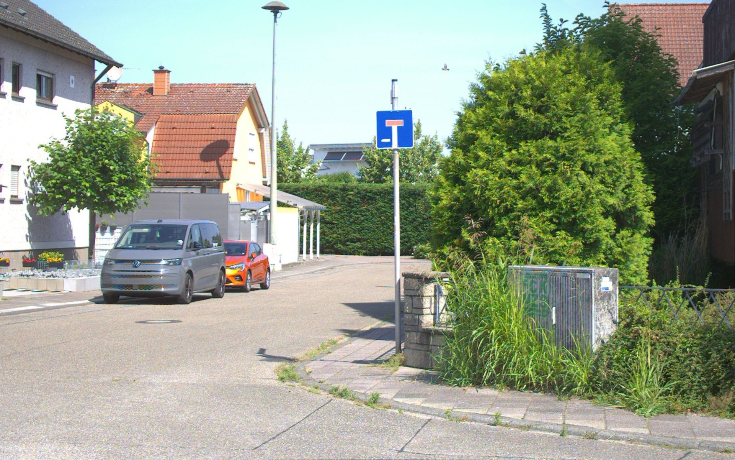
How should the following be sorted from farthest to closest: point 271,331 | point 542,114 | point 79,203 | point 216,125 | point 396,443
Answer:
point 216,125
point 79,203
point 271,331
point 542,114
point 396,443

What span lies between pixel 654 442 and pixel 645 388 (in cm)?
150

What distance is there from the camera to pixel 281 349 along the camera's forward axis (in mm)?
17542

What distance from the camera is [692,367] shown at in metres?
10.8

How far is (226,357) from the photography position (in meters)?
16.3

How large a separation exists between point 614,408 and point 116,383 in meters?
5.03

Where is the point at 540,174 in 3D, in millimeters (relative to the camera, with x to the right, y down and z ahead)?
(2272, -649, 16998)

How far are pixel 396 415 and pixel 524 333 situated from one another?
1732 millimetres

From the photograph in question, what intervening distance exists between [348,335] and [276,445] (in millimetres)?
11015

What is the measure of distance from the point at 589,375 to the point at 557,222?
5.79 metres

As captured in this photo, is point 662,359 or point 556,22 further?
point 556,22

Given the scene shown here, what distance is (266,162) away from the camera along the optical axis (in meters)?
66.0

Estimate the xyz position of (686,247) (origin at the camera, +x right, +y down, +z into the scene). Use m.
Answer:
(4.97, 0.35, 20.29)

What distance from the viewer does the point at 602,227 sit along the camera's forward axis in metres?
17.0

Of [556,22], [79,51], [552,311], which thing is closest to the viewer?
[552,311]

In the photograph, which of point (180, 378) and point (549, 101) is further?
point (549, 101)

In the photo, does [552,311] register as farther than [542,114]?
No

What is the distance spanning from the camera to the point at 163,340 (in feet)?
60.9

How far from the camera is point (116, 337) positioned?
18.7m

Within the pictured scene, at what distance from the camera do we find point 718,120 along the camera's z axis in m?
21.0

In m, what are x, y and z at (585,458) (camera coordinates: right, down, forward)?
(1.46, 1.54, 8.70)

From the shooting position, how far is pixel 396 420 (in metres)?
10.4

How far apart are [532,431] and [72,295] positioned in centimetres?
2196
